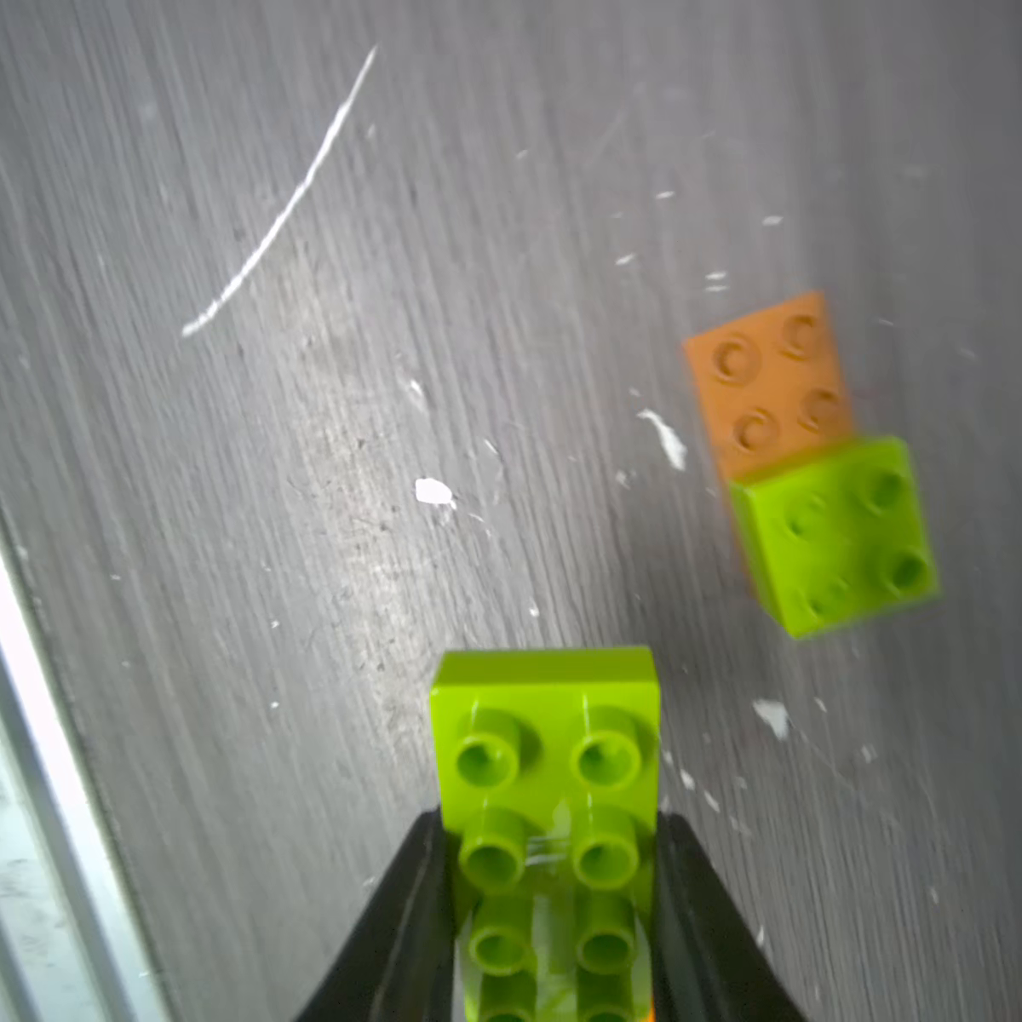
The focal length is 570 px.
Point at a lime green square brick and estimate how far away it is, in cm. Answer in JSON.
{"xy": [828, 516], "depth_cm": 11.2}
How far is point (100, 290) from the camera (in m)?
0.145
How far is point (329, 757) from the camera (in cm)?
15.9
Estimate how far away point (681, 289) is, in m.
0.137
